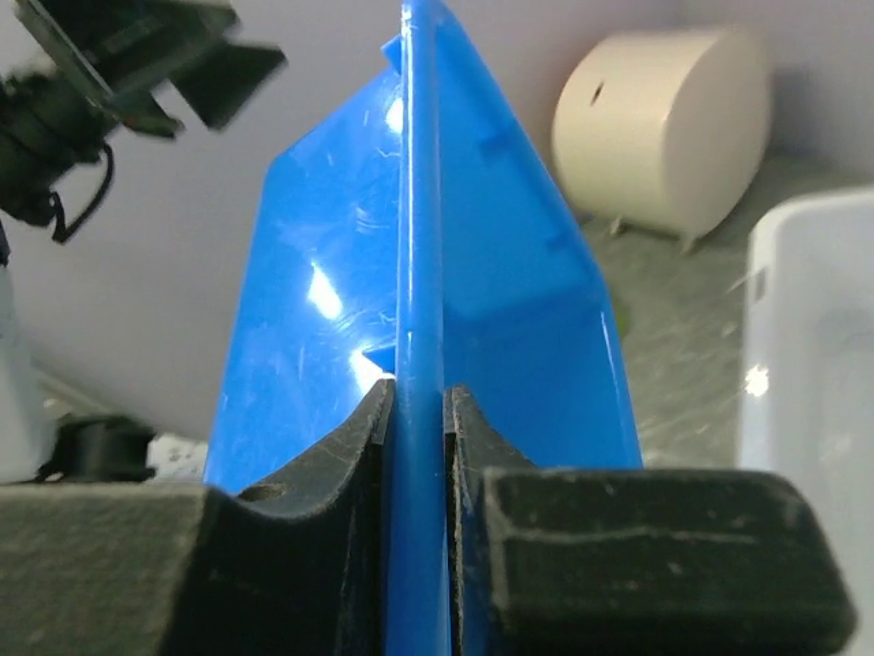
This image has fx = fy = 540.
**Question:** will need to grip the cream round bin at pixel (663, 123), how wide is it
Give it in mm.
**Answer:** I'd say 284 mm.

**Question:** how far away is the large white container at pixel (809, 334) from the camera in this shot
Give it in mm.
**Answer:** I'd say 548 mm.

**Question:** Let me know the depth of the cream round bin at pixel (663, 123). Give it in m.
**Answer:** Roughly 0.587 m.

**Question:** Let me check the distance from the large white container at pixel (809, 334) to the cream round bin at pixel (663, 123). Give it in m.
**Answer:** 0.270 m or so.

